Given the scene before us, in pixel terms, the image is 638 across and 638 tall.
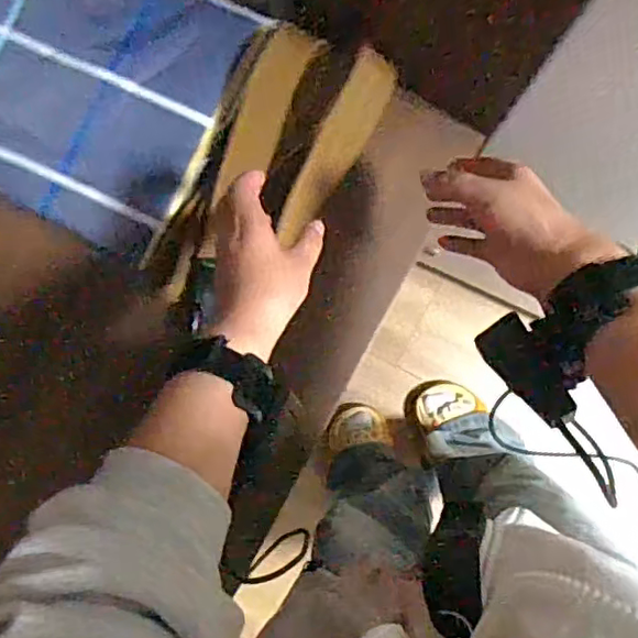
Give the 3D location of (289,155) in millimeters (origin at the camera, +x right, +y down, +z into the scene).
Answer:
(-26, -136, 565)

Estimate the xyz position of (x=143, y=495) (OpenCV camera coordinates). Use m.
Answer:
(-0.085, 0.086, 0.309)

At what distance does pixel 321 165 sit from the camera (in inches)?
22.29

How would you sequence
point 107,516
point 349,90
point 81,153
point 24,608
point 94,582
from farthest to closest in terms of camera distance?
1. point 81,153
2. point 349,90
3. point 107,516
4. point 94,582
5. point 24,608

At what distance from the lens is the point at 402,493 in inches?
37.42

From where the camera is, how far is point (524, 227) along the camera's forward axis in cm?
42.0

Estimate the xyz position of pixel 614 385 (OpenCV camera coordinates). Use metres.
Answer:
(0.158, 0.037, 0.369)

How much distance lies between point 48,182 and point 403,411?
0.818 meters

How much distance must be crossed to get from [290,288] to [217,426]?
12.2 centimetres

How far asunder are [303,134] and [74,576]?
0.413m

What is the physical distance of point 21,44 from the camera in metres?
0.619

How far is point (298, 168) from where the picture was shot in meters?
0.564

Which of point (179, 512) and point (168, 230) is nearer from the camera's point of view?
point (179, 512)

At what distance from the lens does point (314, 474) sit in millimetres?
1167

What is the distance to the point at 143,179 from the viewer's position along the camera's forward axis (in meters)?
0.629

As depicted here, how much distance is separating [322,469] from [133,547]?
919 mm

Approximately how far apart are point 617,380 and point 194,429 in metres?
0.228

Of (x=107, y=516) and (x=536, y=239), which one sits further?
(x=536, y=239)

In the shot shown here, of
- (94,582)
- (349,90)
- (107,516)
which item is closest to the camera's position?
(94,582)

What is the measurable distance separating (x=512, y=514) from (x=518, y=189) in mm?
246

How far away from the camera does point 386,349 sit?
1.262 meters

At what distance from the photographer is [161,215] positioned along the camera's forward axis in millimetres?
608

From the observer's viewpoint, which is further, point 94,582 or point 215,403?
point 215,403
